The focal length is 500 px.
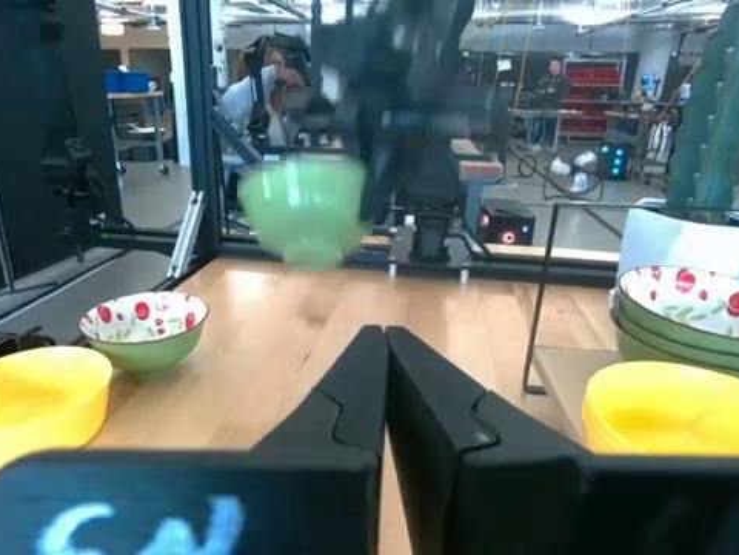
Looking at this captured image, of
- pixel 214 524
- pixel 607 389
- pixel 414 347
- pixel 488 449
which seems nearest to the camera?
pixel 214 524

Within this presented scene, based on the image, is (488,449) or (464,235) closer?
(488,449)

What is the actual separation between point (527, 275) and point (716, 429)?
52.1cm

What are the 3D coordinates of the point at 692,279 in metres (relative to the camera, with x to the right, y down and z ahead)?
(0.285, 0.002, 0.467)

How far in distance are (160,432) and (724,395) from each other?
426 mm

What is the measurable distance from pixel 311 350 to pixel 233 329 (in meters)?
0.120

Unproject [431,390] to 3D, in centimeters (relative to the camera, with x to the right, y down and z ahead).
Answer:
(0.9, 1.7, 7.9)

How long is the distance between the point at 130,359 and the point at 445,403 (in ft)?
1.595

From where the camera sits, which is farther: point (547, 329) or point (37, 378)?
point (547, 329)

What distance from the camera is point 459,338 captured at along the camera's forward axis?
25.36 inches

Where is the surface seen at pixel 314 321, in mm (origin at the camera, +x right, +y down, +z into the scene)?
(-75, 59, 678)

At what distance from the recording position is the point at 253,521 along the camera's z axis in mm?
37

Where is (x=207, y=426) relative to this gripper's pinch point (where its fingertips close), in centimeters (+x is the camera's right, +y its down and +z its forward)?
(-14.9, 11.4, 33.5)

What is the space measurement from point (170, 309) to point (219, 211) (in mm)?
383

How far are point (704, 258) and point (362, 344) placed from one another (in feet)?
2.009

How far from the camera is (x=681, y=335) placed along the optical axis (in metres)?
0.380

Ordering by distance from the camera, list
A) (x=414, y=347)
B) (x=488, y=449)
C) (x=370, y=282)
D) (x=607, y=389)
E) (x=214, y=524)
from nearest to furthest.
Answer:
(x=214, y=524), (x=488, y=449), (x=414, y=347), (x=607, y=389), (x=370, y=282)

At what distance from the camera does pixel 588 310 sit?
0.731 meters

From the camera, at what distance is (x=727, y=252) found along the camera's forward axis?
0.576m

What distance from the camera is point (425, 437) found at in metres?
0.078

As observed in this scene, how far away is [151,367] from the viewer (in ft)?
1.647

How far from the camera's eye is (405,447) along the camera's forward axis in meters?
0.090

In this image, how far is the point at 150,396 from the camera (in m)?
0.486

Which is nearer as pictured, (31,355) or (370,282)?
(31,355)

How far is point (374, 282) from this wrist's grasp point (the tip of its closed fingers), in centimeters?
71.7

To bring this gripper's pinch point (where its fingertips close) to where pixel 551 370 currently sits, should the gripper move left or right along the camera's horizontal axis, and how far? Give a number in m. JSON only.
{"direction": "right", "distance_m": 0.163}

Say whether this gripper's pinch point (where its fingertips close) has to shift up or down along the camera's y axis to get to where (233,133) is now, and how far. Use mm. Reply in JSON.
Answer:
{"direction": "up", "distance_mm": 279}
